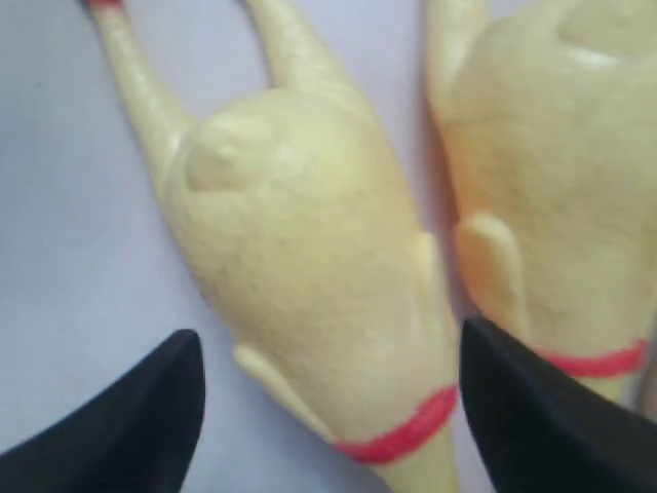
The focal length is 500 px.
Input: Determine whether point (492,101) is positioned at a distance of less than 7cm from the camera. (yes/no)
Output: no
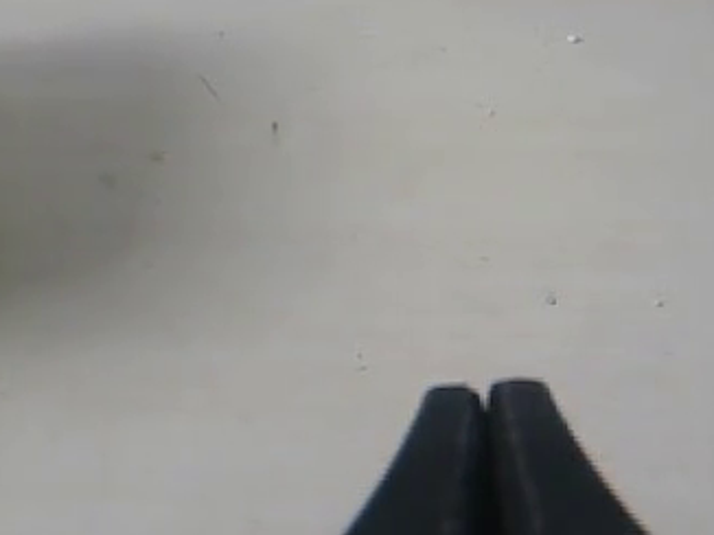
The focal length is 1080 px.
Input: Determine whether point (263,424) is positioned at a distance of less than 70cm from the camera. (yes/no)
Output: yes
